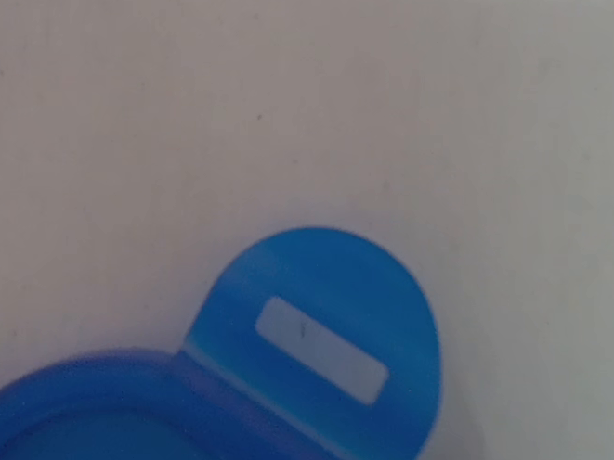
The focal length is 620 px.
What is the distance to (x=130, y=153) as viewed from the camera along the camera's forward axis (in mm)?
95

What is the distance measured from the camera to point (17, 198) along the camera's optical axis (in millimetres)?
92

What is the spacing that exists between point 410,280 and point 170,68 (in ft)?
0.154

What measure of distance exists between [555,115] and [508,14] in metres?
0.016

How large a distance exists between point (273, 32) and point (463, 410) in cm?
6.2

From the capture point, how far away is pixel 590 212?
10.9 cm

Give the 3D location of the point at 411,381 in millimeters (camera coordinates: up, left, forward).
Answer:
(-20, -13, 99)

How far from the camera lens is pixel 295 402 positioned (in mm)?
95

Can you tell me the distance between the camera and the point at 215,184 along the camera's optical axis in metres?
0.098

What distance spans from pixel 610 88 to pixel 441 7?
27 mm

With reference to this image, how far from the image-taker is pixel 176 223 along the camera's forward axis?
0.320 feet

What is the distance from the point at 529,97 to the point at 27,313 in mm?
84

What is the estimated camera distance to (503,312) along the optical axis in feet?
0.355

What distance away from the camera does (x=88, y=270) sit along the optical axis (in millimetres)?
96

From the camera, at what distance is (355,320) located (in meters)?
0.097

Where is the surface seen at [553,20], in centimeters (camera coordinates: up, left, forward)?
(3.0, -3.5, 10.5)

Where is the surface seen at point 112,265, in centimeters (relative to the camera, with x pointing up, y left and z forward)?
(-0.6, 3.1, 9.6)

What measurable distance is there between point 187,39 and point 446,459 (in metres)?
0.073
